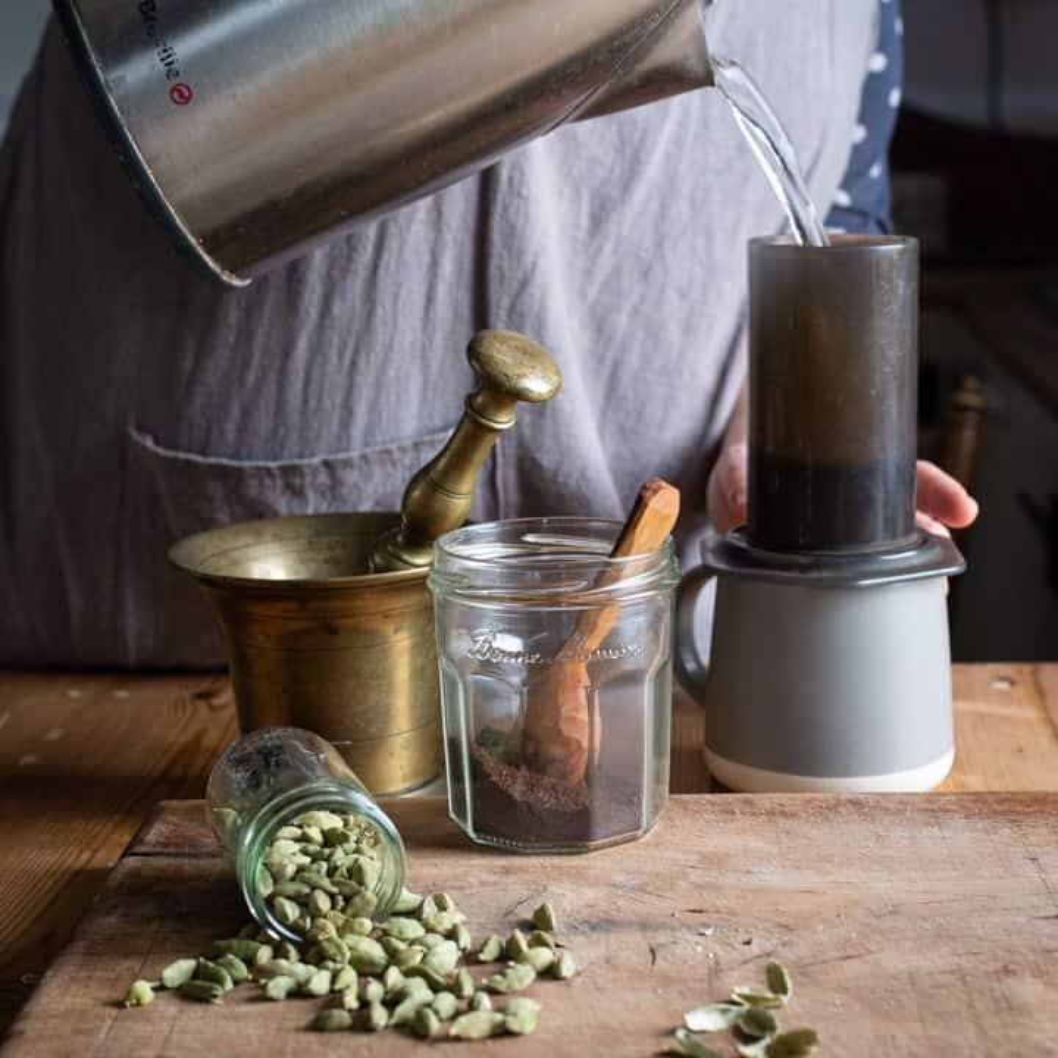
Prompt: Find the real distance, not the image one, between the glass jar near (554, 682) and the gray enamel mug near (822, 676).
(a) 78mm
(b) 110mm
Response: (b)

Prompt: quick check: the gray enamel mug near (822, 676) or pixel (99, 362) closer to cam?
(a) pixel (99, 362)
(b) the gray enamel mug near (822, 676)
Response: (b)

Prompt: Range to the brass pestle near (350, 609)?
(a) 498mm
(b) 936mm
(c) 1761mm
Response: (b)

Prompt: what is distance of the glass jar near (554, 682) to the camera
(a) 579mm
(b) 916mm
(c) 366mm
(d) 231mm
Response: (b)

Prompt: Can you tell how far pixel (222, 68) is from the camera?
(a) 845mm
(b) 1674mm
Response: (a)

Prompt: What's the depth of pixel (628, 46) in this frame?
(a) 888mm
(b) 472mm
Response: (a)

